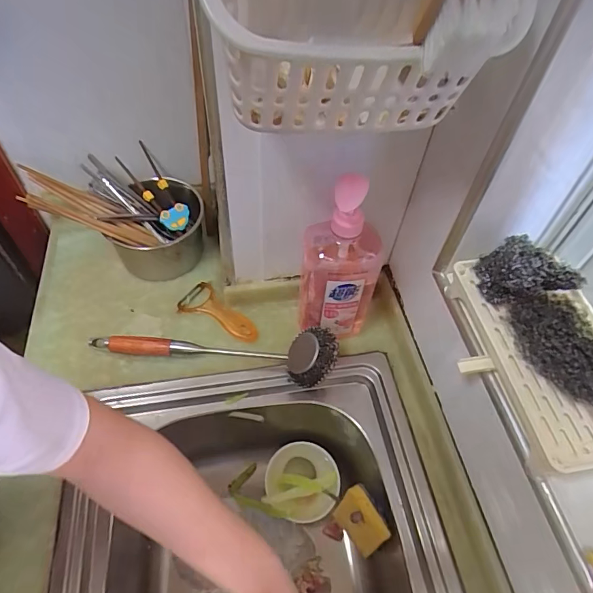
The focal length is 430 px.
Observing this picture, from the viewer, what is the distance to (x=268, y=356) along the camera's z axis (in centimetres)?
60.0

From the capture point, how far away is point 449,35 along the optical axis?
21.6cm

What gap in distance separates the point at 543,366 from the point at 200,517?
0.331 meters

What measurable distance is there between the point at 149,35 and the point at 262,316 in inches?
14.98

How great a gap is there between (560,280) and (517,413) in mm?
130

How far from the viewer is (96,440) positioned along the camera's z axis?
375 millimetres

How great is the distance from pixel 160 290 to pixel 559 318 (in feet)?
1.719

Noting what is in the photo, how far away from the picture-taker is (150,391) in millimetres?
579

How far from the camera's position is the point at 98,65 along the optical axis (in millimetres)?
608

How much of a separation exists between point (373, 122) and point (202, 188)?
18.90 inches

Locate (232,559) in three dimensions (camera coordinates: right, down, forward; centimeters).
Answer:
(-5.8, 23.8, 38.9)

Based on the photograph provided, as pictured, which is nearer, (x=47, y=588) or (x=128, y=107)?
(x=47, y=588)

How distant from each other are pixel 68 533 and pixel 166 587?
0.205 m

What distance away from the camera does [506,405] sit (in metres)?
0.407

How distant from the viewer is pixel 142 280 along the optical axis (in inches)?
27.13

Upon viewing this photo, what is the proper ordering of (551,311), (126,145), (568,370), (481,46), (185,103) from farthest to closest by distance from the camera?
(126,145) > (185,103) > (551,311) > (568,370) > (481,46)

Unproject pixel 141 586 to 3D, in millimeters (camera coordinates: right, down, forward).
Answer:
(-213, 399, 591)

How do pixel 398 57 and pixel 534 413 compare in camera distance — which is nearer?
pixel 398 57

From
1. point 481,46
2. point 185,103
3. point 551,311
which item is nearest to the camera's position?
point 481,46

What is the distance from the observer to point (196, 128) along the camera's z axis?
0.584 m

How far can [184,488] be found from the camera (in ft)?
1.247

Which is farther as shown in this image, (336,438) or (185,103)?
(336,438)

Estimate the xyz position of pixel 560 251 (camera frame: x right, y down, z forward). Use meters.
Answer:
(0.287, -0.048, 0.468)
